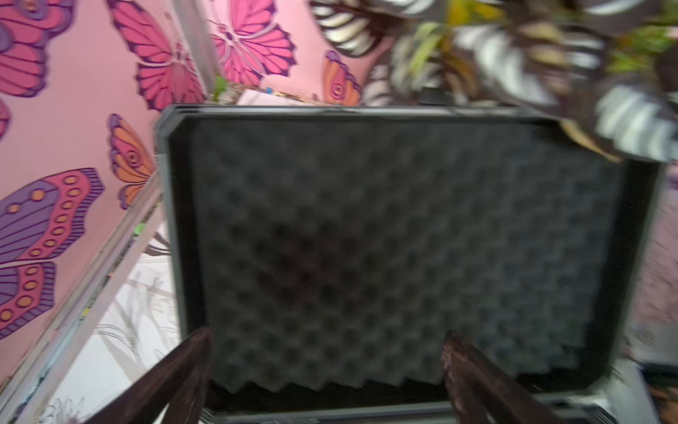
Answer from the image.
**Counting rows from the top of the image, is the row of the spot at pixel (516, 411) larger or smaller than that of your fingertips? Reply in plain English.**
The row number is larger for the spot at pixel (516, 411).

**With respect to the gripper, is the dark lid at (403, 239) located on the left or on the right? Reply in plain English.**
The lateral correction needed for the dark lid at (403, 239) is to the right.

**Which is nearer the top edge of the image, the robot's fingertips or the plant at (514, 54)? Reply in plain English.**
The plant at (514, 54) is nearer the top of the image than the robot's fingertips.

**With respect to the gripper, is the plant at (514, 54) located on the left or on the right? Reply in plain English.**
The lateral correction needed for the plant at (514, 54) is to the right.

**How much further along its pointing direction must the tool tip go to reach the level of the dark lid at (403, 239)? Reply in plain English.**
Depth-wise, along the approach, the dark lid at (403, 239) lies in front of the fingers by 0.087 metres.

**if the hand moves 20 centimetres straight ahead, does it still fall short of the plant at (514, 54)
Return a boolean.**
False

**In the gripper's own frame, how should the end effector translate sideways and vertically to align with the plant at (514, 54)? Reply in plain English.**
The in-plane displacement from the gripper axis to the plant at (514, 54) amounts to 0.103 metres right and 0.099 metres up.

